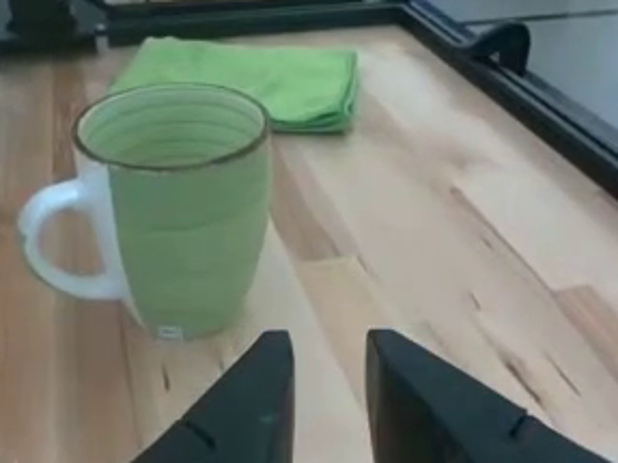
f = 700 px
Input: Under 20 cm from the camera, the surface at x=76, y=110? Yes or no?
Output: No.
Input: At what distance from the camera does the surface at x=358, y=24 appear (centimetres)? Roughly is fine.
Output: About 74 cm.
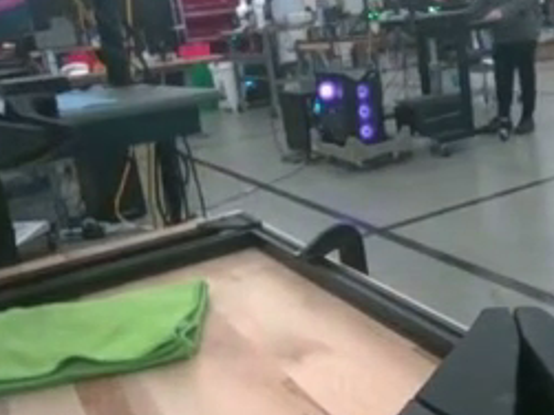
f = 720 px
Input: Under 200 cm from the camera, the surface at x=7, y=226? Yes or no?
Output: Yes.
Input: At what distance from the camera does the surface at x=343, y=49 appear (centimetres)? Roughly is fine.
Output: About 530 cm.
